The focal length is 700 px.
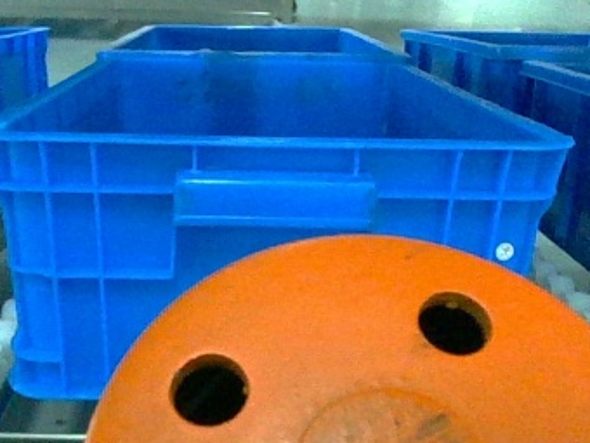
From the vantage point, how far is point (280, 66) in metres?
0.763

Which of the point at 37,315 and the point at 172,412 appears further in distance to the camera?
the point at 37,315

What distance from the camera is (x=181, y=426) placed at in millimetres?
72

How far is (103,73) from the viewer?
0.666 meters

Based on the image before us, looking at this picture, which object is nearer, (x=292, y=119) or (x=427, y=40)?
(x=292, y=119)

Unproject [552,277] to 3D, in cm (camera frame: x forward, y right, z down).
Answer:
(63.0, 22.4, 5.0)

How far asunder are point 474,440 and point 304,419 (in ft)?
0.057

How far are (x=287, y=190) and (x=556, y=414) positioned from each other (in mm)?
288

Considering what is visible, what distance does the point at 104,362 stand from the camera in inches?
15.62

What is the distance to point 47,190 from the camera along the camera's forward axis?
0.357 meters

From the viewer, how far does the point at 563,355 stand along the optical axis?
7.8 cm

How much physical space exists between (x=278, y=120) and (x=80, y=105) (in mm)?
266

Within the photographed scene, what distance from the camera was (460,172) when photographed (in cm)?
37.5

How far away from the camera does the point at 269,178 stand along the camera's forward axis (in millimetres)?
357

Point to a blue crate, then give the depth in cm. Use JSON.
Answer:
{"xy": [275, 193], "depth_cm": 35.7}

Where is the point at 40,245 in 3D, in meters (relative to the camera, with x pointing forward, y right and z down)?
(0.372, -0.139, 0.013)

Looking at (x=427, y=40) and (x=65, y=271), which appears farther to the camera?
(x=427, y=40)

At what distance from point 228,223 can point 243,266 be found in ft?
0.893
